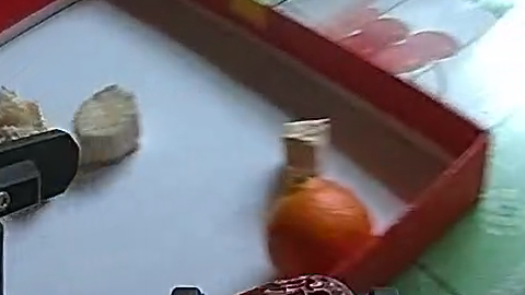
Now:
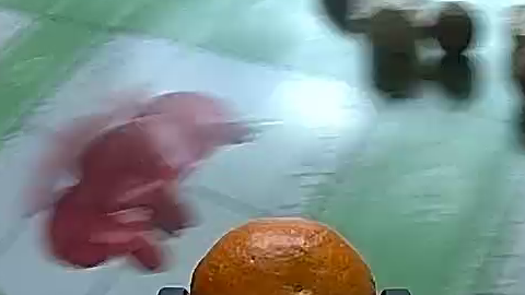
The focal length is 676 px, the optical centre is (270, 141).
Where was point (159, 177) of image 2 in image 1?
out of view
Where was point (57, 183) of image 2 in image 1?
out of view
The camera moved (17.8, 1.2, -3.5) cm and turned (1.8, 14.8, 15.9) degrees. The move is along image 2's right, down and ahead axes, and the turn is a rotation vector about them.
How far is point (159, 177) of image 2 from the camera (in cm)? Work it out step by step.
Match in image 1: out of view, so can't triangulate
Estimated depth ≈ 24.3 cm
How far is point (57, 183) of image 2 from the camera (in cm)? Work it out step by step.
Match in image 1: out of view, so can't triangulate
Estimated depth ≈ 25.2 cm
